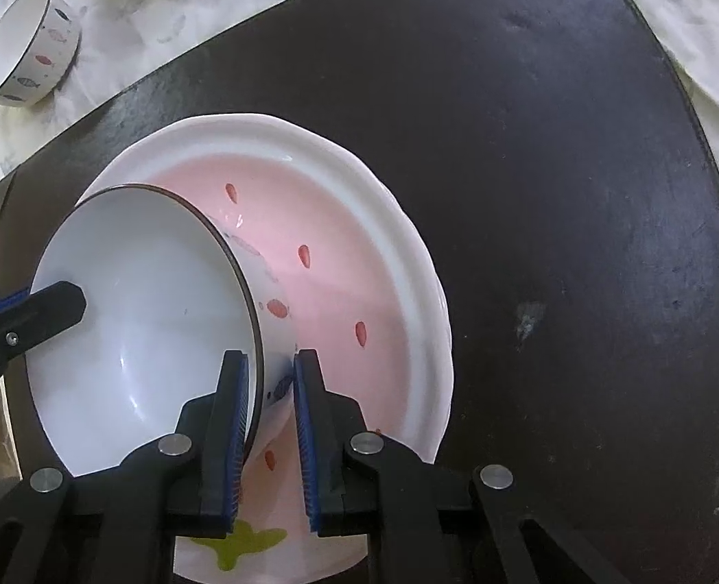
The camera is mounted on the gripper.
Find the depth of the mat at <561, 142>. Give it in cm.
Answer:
~15.5 cm
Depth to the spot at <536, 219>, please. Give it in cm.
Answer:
~15.9 cm
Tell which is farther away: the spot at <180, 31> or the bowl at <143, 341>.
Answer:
the spot at <180, 31>
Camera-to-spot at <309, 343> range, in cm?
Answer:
~16.6 cm
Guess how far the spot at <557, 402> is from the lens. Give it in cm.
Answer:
~15.5 cm
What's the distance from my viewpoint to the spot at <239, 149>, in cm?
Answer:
~15.4 cm
